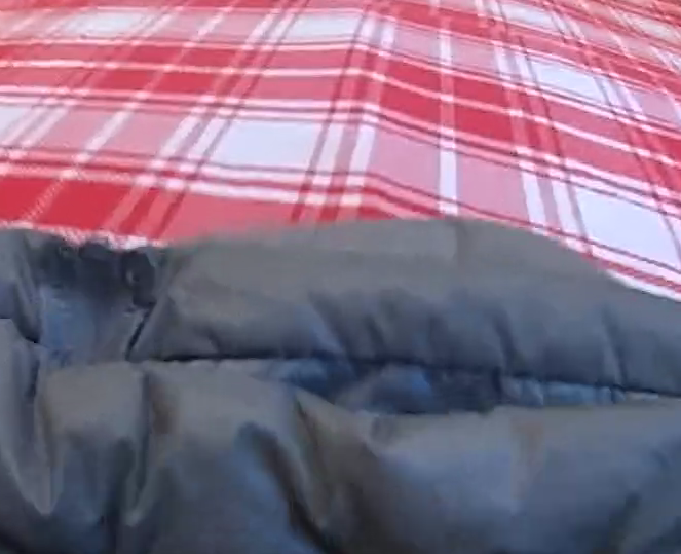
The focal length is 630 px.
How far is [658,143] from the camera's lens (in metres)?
0.33

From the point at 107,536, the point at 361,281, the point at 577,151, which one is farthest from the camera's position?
the point at 577,151

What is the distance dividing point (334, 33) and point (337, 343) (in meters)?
0.33

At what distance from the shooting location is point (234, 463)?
10.8 centimetres

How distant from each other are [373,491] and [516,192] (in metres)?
0.19

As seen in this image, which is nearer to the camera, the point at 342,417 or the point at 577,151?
the point at 342,417

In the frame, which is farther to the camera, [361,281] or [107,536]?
[361,281]

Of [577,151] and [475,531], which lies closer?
[475,531]

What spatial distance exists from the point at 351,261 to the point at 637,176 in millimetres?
213

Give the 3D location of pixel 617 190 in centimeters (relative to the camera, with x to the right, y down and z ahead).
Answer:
(12.8, -4.5, 27.4)

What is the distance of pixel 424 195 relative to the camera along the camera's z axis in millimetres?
251

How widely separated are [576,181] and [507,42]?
0.20 metres

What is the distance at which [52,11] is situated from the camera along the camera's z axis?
46.5 cm

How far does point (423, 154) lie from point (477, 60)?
151 mm

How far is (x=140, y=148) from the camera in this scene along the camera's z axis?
0.27 meters

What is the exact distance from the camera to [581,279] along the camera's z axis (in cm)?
14.6

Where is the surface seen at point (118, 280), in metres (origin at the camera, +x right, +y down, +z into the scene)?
(-0.053, -0.001, 0.144)

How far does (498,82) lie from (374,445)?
1.002ft

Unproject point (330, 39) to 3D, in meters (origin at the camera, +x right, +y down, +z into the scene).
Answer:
(-0.006, -0.158, 0.395)

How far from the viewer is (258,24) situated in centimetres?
41.9

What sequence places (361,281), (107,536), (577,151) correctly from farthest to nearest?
1. (577,151)
2. (361,281)
3. (107,536)

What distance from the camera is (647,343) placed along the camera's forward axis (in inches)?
5.33

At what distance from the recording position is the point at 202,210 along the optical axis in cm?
23.4
